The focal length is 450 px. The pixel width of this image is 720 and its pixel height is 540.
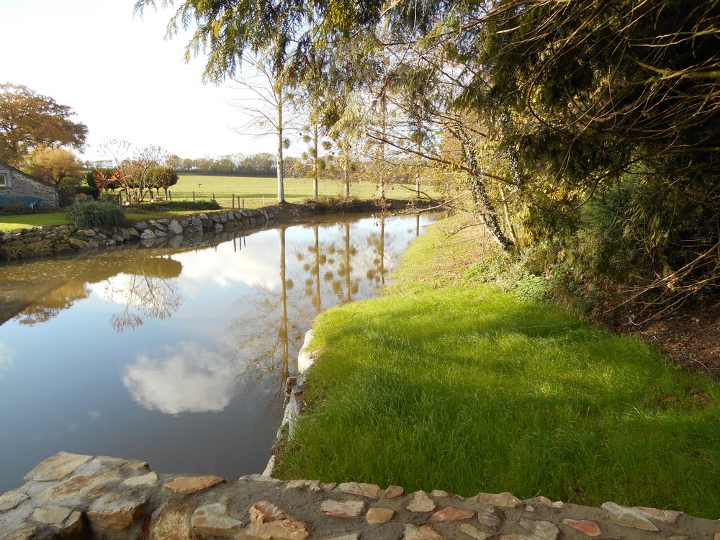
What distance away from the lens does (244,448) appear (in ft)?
15.0

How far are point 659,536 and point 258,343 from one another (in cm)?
635

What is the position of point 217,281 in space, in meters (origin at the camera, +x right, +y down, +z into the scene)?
(-3.95, 0.31, 12.48)

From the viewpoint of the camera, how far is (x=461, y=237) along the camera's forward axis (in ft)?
48.3

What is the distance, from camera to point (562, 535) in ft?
6.55

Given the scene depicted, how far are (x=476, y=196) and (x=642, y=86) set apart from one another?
4442mm

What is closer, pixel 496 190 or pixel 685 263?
pixel 685 263

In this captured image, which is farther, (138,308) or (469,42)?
(138,308)

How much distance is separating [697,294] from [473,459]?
441 cm

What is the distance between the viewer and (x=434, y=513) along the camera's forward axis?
219 centimetres

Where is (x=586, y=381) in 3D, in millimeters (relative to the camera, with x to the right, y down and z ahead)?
(2082, 1030, 4133)

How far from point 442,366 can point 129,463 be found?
2907 mm

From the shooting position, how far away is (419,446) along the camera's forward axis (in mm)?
3221

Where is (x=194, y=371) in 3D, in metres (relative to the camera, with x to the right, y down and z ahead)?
(-2.38, 1.47, 6.48)

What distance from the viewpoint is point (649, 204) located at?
15.8 feet

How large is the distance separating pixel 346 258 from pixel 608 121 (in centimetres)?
1238

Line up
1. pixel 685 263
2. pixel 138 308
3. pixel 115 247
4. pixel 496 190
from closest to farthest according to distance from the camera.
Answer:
pixel 685 263, pixel 496 190, pixel 138 308, pixel 115 247

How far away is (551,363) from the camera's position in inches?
179

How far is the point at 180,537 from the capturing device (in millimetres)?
2227

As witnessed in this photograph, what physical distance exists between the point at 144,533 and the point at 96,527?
0.85 feet

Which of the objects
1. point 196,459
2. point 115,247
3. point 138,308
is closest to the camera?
point 196,459

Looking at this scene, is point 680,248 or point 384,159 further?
point 384,159

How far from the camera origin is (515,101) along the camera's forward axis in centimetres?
394
